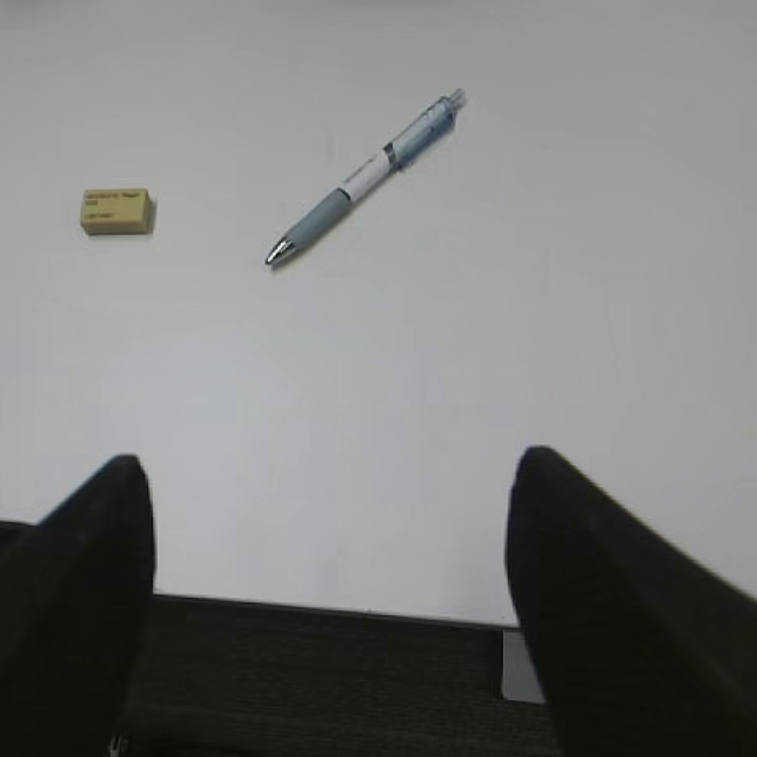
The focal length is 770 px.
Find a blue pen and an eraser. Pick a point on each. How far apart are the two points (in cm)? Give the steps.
Blue pen: pixel (366, 174), depth ≈ 38.9 cm
Eraser: pixel (119, 210), depth ≈ 38.6 cm
Offset in the image plane ≈ 12.5 cm
Depth offset = 38.9 - 38.6 = 0.3 cm
Straight-line distance = sqrt(offset in the image plane^2 + depth offset^2) = sqrt(12.5^2 + 0.3^2) = 12.5 cm
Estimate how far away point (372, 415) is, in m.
0.341
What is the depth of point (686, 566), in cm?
8.5
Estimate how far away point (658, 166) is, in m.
0.392
